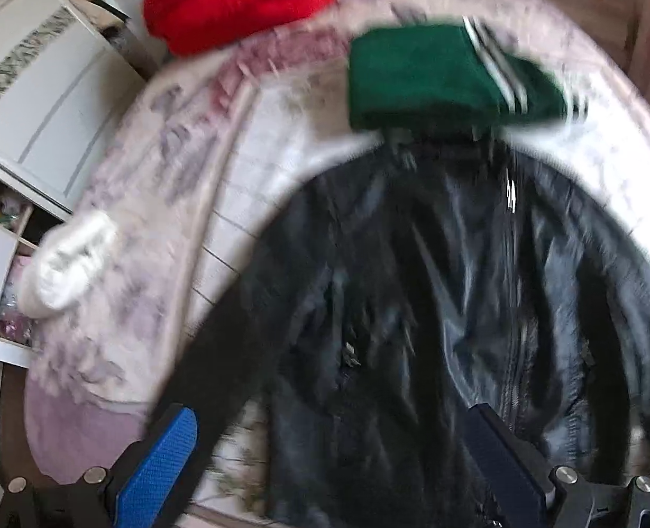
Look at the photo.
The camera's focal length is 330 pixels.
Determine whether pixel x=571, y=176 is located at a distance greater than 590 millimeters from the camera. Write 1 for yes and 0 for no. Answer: 0
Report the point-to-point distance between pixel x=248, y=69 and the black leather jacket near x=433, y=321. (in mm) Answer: 762 millimeters
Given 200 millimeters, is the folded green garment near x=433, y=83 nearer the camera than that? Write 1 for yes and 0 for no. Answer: 0
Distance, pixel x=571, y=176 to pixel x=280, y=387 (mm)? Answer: 472 millimeters
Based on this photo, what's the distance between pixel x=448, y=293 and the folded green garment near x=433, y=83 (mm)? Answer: 311 millimeters
